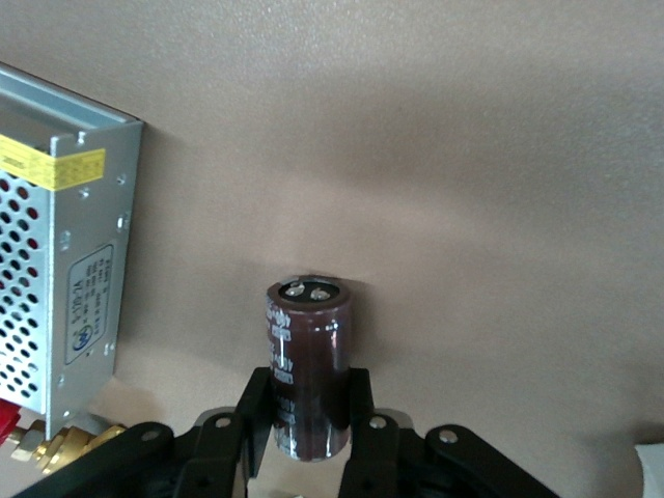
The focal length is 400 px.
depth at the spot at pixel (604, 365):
144 millimetres
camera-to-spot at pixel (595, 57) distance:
109 millimetres
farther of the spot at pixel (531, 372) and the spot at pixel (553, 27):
the spot at pixel (531, 372)
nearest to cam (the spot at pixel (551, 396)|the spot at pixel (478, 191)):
the spot at pixel (478, 191)
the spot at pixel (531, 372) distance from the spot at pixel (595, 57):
107 millimetres
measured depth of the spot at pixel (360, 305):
153 millimetres
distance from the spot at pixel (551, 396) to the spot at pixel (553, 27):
127 millimetres
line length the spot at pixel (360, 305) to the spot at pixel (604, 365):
90 millimetres
